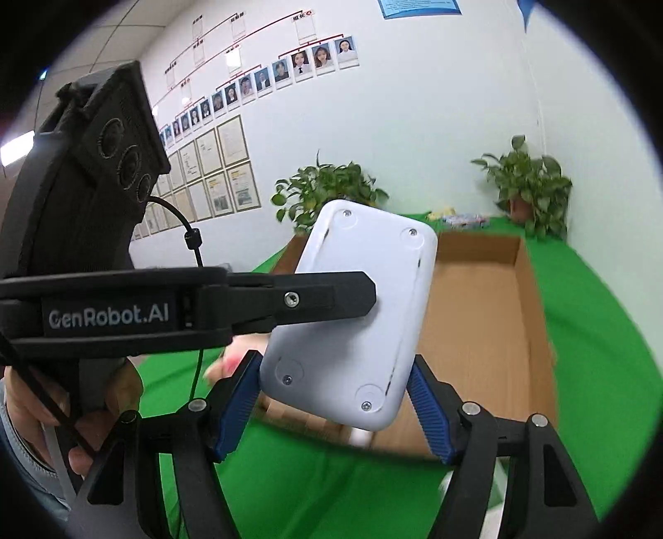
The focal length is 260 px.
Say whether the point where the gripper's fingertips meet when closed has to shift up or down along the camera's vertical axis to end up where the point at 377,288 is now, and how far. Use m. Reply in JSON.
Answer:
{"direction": "up", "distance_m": 0.034}

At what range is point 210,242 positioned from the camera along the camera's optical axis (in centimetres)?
170.5

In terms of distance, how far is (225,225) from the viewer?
5.188ft

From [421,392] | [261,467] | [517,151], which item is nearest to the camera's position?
[421,392]

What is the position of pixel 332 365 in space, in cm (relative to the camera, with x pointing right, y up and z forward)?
(0.0, -3.4, 10.2)

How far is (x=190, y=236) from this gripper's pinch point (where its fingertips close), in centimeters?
13.2

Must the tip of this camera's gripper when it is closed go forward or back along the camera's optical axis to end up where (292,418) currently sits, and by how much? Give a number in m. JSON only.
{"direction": "forward", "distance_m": 0.153}

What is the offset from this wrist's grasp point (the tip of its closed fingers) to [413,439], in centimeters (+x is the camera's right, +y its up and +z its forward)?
(9.1, -14.2, 11.1)

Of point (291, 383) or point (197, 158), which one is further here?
point (197, 158)

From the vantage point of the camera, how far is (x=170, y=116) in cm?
130.3

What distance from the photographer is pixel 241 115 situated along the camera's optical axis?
1.15 m

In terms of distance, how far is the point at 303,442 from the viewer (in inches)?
11.04

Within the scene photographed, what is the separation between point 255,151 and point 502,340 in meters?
1.42

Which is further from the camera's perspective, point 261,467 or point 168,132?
point 168,132

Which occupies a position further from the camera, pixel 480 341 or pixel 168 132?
pixel 168 132

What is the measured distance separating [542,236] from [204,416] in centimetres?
97.2

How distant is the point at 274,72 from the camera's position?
0.96 m

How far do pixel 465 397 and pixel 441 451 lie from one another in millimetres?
247

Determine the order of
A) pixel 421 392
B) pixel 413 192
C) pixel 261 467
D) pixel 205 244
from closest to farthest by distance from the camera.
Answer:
pixel 421 392, pixel 261 467, pixel 413 192, pixel 205 244

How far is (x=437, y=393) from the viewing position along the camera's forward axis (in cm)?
8.2

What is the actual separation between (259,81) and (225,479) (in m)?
1.58

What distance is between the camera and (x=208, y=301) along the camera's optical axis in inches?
2.50

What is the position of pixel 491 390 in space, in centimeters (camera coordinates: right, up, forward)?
(19.8, -13.3, 25.2)

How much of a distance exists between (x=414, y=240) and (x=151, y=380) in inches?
21.39

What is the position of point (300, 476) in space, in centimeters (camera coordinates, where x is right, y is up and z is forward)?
(-3.9, -23.2, 23.9)

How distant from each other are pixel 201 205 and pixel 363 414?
6.135ft

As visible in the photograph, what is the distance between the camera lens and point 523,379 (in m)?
0.24
